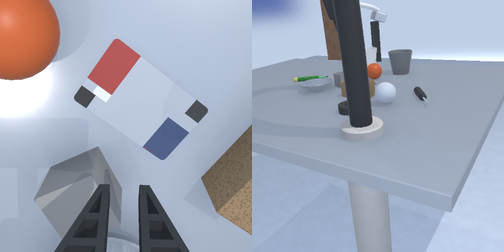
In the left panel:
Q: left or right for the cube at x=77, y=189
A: left
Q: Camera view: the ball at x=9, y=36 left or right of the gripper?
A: left
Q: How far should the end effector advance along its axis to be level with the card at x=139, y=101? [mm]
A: about 86 millimeters
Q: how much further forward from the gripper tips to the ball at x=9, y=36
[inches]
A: about 1.8 inches
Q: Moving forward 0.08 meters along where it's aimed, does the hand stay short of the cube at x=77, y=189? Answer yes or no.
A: no
